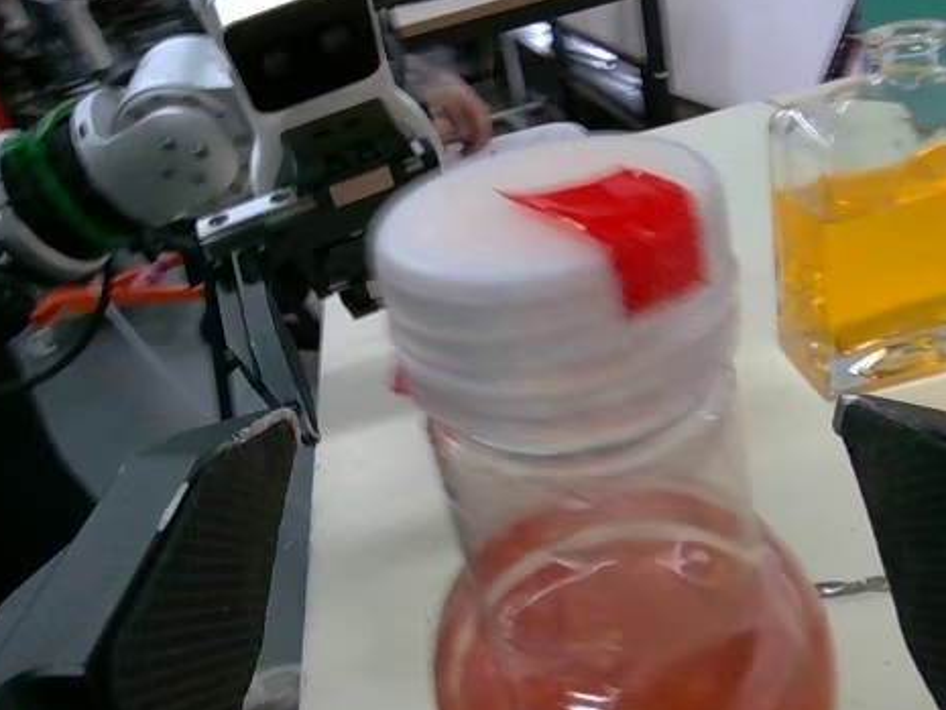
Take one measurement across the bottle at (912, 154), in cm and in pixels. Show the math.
Real size ≈ 14.3 cm
Opposite edges: (907, 23), (922, 375)
Size in pixels = √((922 − 907)² + (375 − 23)²) = 352 px
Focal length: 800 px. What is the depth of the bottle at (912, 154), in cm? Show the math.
Depth = focal length × real size / size in pixels = 800 × 14.3 / 352 = 32.5 cm
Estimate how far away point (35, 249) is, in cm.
33.9
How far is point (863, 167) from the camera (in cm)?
30.0
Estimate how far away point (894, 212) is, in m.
0.303
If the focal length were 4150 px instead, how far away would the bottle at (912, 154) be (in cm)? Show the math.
Depth = focal length × real size / size in pixels = 4150 × 14.3 / 352 = 168.6 cm
